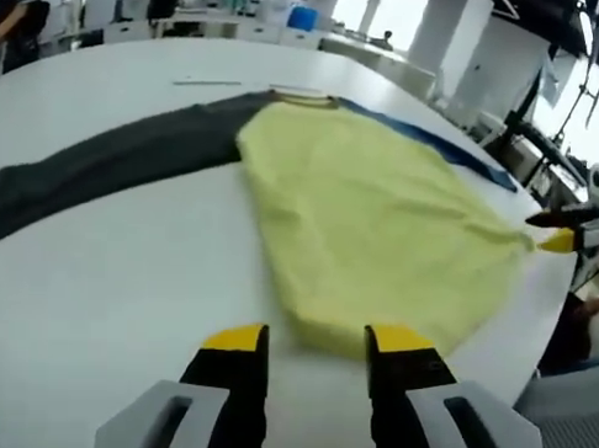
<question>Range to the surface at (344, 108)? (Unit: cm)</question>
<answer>41.7 centimeters</answer>
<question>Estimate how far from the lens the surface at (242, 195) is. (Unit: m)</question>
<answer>0.213 meters</answer>
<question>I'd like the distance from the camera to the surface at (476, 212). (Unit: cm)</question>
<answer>29.0 centimeters</answer>
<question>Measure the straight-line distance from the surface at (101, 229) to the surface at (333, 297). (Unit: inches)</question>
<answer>6.8 inches</answer>
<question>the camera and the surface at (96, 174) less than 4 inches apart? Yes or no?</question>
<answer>no</answer>
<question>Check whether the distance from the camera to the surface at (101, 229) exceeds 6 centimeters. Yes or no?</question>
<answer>yes</answer>
